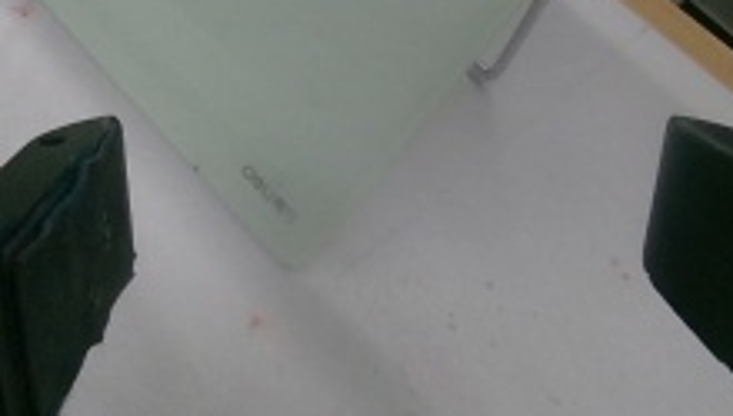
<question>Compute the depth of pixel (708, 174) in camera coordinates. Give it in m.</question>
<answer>0.09 m.</answer>
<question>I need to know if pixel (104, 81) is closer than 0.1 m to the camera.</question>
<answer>No.</answer>
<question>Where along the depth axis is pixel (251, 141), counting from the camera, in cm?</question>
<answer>21 cm.</answer>
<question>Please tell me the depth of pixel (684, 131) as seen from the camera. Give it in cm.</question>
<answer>9 cm.</answer>
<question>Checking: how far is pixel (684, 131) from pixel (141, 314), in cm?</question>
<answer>14 cm.</answer>
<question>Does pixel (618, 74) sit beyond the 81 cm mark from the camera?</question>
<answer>No.</answer>
